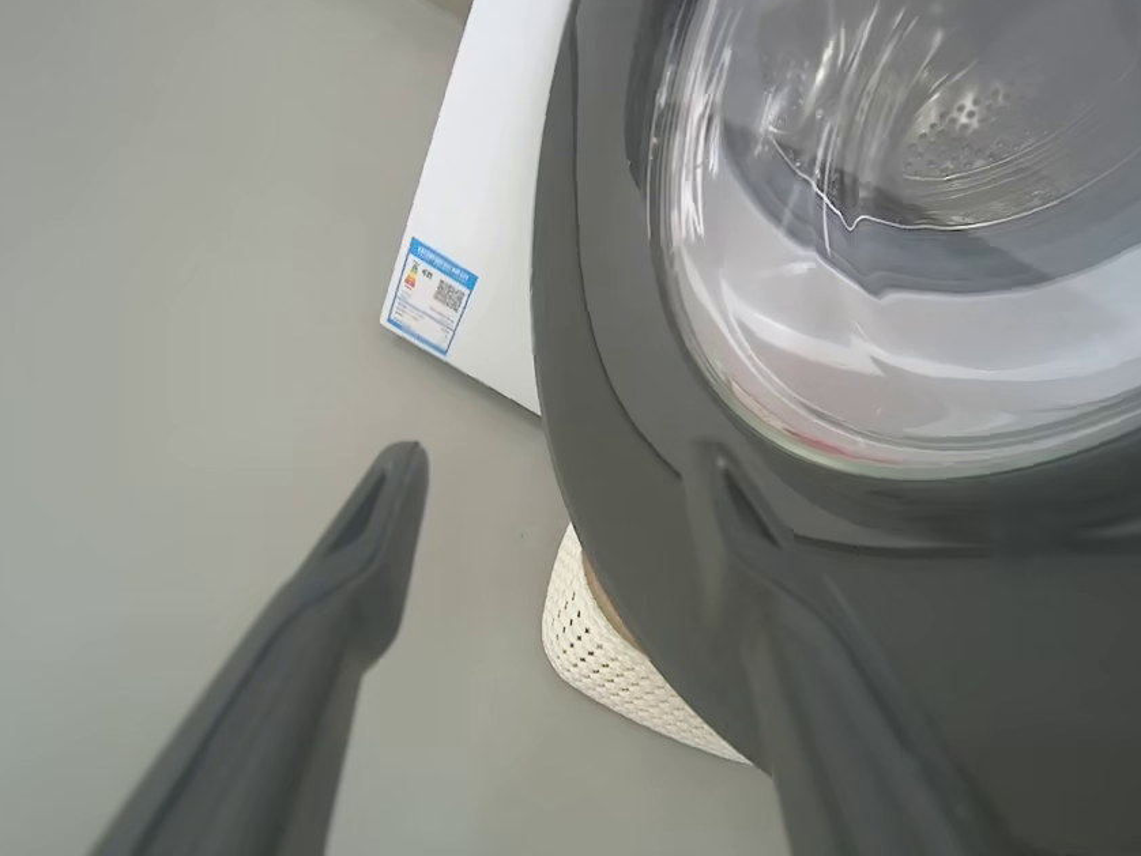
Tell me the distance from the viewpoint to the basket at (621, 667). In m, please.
Depth: 0.457 m.
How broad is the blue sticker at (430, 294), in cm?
Probably around 7.2 cm.
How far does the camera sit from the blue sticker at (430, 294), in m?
The depth is 0.644 m.
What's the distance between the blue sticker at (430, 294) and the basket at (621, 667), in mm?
They're about 369 mm apart.
